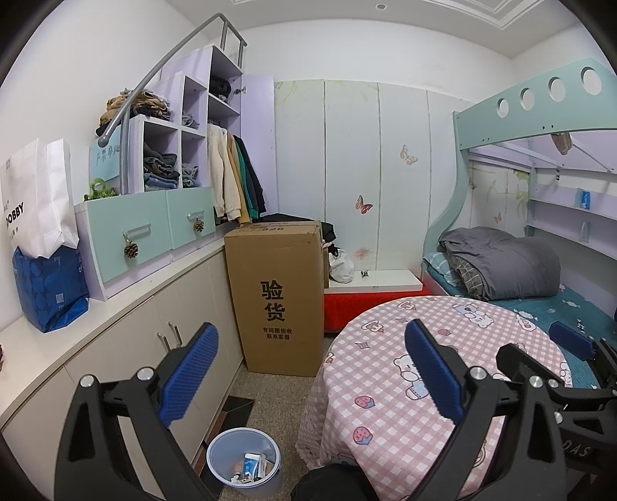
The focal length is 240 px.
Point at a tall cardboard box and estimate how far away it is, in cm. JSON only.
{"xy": [275, 261], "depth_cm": 106.4}
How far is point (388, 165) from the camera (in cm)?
156.3
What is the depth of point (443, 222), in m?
1.614
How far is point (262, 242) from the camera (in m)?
1.040
